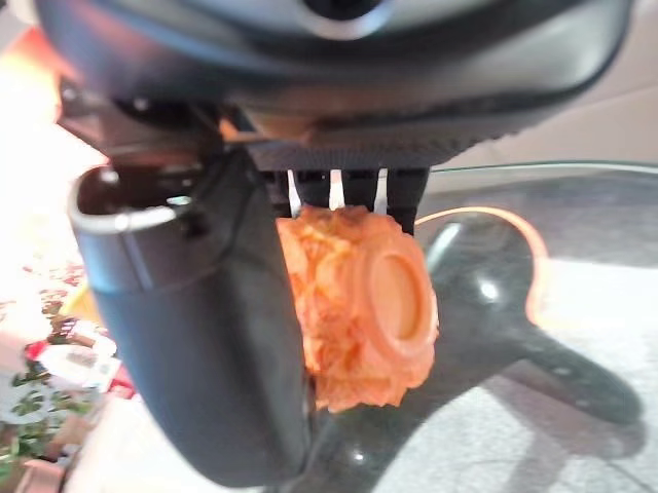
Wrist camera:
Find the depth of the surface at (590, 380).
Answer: 15.0 centimetres.
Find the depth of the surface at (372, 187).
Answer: 12.7 centimetres.
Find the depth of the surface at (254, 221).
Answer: 6.0 centimetres.
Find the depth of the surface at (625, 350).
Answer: 14.6 centimetres.
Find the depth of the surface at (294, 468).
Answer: 8.5 centimetres.
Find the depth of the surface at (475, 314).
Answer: 22.0 centimetres.
